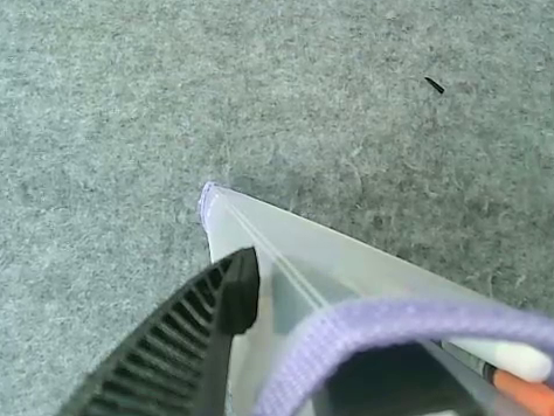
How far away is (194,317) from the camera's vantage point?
10.9 centimetres

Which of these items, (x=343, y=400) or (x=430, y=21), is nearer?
(x=343, y=400)

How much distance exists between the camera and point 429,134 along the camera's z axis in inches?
10.74

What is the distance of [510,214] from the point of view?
0.910 ft

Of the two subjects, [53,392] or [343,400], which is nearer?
[343,400]

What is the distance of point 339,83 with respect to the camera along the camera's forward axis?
27.0 centimetres

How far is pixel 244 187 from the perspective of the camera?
0.270 m

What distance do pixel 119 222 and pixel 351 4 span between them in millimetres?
162

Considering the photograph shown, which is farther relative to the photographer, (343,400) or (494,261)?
(494,261)

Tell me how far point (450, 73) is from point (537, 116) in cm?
5.2

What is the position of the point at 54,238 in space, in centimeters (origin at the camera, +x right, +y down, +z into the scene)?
(-10.9, 1.5, 26.7)

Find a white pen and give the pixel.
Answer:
(518, 359)

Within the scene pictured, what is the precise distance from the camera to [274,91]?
0.882 ft

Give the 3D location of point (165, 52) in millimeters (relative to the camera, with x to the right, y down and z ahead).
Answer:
(-56, -79, 266)

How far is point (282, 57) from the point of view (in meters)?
0.268

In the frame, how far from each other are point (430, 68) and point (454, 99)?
0.021 m

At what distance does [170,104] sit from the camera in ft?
0.876
